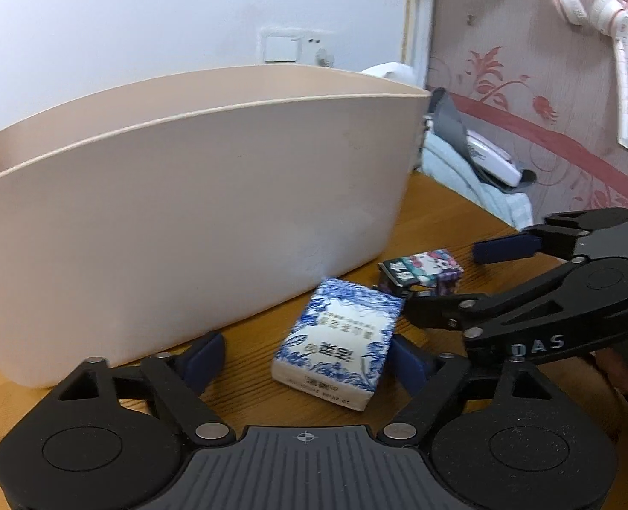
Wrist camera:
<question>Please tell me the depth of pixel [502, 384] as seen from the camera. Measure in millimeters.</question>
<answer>71 mm.</answer>
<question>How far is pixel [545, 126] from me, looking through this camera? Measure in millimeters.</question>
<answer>475 mm.</answer>
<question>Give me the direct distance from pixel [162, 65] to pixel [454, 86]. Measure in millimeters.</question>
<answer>620 mm.</answer>
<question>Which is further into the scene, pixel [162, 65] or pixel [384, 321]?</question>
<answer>Pixel [162, 65].</answer>
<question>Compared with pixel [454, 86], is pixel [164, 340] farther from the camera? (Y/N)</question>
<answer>N.</answer>
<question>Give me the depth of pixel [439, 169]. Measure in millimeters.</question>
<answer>381 mm.</answer>
